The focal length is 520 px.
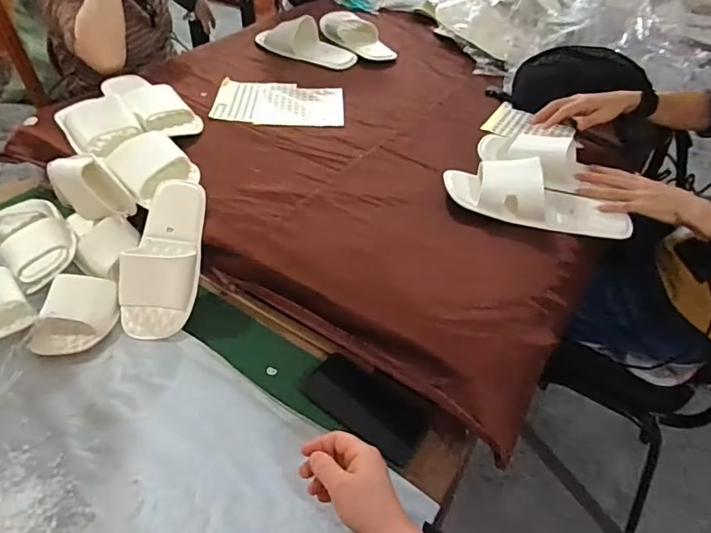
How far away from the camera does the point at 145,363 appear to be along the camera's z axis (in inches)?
27.65

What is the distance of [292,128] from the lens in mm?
977

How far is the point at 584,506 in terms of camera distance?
4.081 feet

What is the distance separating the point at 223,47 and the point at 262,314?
798mm

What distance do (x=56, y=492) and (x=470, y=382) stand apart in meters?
0.470

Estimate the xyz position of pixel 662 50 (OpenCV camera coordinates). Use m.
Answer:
(0.661, -0.465, 1.142)

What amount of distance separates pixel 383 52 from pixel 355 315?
0.804 metres

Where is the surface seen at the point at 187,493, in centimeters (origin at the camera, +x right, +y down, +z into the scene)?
(-18.8, 25.3, 57.8)

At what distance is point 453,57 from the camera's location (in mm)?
1242

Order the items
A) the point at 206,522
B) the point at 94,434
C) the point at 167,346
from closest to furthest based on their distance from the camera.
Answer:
1. the point at 206,522
2. the point at 94,434
3. the point at 167,346

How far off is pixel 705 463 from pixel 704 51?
0.954 metres

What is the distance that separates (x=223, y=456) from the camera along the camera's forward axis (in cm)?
61.2

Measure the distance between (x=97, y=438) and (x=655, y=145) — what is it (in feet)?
3.717

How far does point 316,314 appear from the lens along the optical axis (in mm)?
708

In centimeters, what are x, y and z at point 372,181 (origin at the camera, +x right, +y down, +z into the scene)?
(2.6, -13.6, 83.5)

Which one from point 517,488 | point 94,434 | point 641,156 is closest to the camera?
point 94,434

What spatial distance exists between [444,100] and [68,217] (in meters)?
0.751

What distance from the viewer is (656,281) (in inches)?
39.02

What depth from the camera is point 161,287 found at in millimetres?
740

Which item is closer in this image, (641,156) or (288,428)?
(288,428)

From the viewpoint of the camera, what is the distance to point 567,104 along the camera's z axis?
2.985 ft

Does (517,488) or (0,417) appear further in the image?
(517,488)
